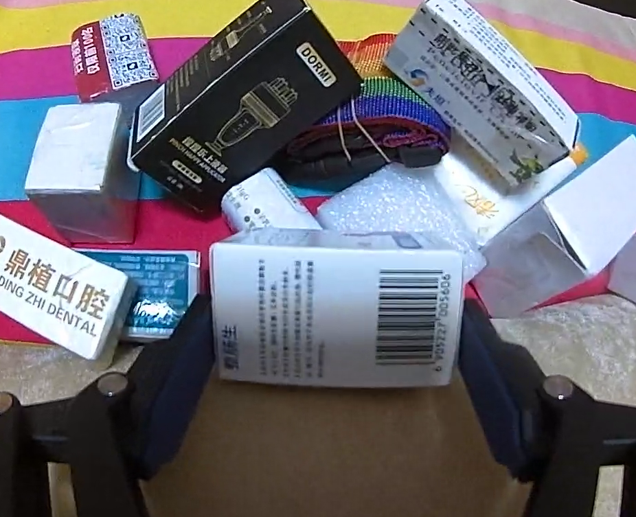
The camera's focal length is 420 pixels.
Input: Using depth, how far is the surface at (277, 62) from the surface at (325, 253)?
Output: 68 mm
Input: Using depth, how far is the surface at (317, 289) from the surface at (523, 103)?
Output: 90 mm
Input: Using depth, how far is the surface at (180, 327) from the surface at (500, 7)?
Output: 334 mm
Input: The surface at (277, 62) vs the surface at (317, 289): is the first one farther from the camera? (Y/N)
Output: Y
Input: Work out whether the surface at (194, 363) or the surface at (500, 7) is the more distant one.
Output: the surface at (500, 7)
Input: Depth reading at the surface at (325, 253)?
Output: 105 mm
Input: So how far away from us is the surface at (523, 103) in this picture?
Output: 121 mm
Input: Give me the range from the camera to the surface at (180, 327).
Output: 101 mm
